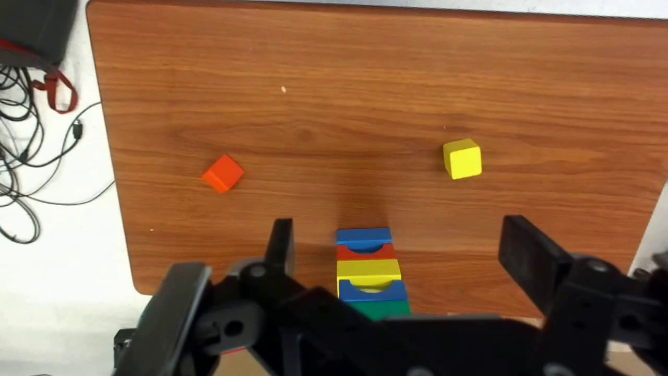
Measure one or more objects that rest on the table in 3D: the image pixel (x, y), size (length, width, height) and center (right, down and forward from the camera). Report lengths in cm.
- yellow cube: [462, 158], [3.3, 3.1, 3.0], [12.8, -3.1, 38.9] cm

